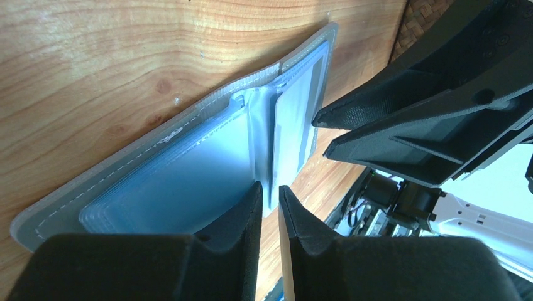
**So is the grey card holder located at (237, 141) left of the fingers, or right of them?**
Left, no doubt.

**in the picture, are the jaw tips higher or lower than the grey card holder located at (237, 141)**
The jaw tips are lower in the picture.

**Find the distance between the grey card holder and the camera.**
Looks like 11.8 centimeters.

